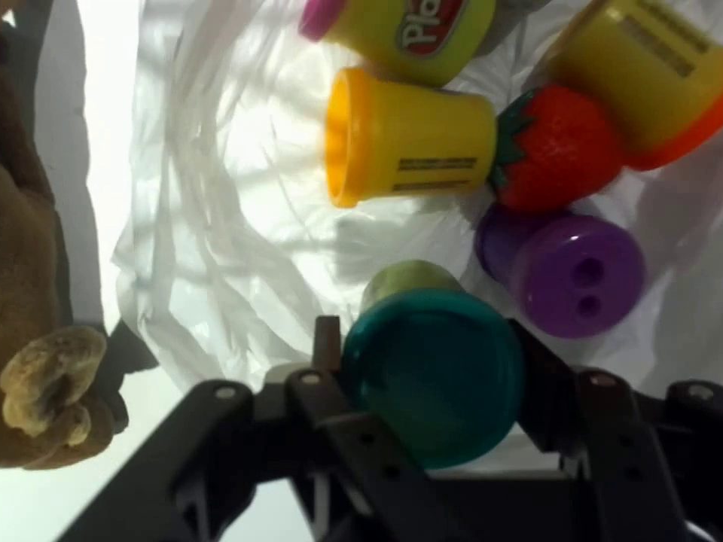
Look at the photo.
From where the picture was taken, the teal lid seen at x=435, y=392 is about 15.5 centimetres away.
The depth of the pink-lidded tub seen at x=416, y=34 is 18.5 centimetres.
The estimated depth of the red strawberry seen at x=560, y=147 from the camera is 19.8 centimetres.
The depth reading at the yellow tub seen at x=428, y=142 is 19.7 centimetres.
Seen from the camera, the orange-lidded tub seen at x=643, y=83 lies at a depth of 19.4 centimetres.
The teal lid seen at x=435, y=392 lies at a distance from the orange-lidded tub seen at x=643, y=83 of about 12.8 centimetres.
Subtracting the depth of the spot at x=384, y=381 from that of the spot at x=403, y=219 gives 9.2 centimetres.
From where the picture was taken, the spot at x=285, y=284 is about 24.6 centimetres away.
